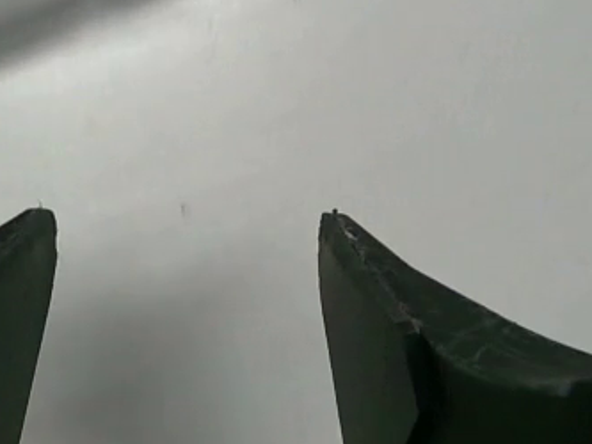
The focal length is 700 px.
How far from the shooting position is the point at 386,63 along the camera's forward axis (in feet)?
0.966

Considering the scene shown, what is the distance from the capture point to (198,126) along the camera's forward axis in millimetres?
275

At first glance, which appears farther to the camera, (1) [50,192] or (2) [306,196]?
(2) [306,196]

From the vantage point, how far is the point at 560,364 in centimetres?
7.4

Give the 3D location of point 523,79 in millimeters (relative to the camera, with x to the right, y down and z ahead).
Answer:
(99, -63, 314)

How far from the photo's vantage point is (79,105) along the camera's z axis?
0.260m

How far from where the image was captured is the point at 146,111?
268 millimetres

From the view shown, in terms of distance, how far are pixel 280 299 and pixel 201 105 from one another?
0.086 metres

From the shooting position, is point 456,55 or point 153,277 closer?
point 153,277

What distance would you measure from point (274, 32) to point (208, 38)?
27 millimetres

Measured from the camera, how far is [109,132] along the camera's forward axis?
0.868ft

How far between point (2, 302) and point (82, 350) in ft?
0.562

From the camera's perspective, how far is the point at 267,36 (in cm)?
27.8

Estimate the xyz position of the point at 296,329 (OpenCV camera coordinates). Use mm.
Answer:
(-1, 44, 298)

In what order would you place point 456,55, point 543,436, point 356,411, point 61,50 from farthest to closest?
1. point 456,55
2. point 61,50
3. point 356,411
4. point 543,436

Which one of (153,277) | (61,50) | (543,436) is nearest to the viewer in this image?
(543,436)

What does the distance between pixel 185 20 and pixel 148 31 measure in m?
0.016

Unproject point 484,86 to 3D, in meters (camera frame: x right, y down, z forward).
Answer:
(0.081, -0.059, 0.309)

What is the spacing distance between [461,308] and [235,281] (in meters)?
0.197

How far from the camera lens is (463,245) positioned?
0.316 meters

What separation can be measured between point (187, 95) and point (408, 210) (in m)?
0.106

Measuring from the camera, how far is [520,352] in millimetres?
80

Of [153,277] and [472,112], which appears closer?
[153,277]
